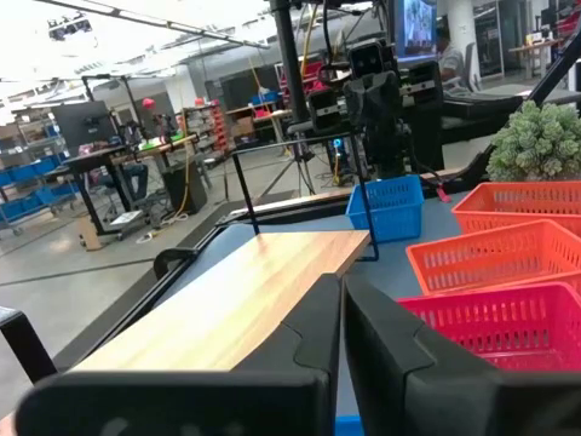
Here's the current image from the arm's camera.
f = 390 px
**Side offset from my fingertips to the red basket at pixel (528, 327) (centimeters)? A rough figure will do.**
right 18 cm

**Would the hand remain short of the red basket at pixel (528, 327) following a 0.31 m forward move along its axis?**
no

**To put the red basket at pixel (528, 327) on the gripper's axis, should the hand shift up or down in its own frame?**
down

